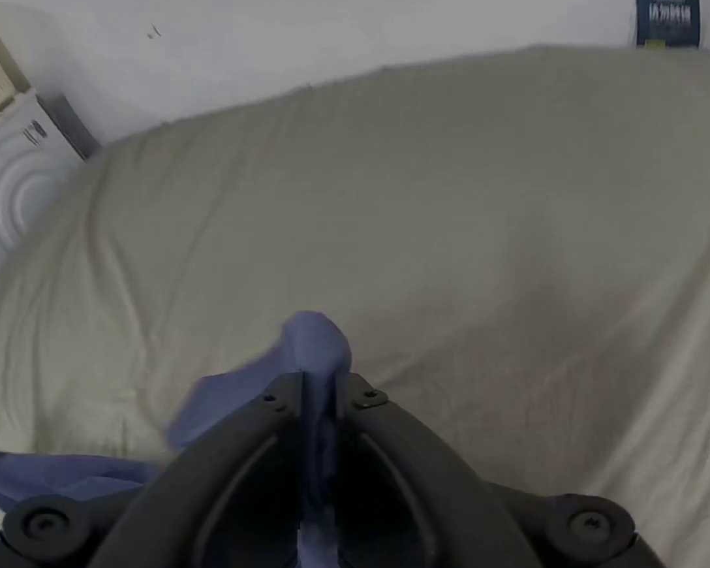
[request] camera-to-spot at (566,273) minus camera-to-spot at (628,368)? Use centimetres. Reply in plain English.
[reply] Around 6.6 centimeters deeper.
[request] Could you estimate how far the spot at (422,238) is from the camera? Use centimetres. Reply in plain English.
[reply] About 39.7 centimeters.
[request] I want to know how far the spot at (606,187) is from the camera. Use centimetres. Reply in plain English.
[reply] That's 35.0 centimeters.
[request] Is the spot at (186,151) farther from the camera than the spot at (503,127), or is it the other way around? Reply in plain English.
[reply] The spot at (186,151) is further.
[request] Let me know the depth of the spot at (124,34). Use centimetres. Reply in plain English.
[reply] 77.3 centimeters or so.
[request] The spot at (124,34) to the spot at (566,273), how far? Use centimetres. Reply in plain English.
[reply] The distance is about 122.4 centimeters.
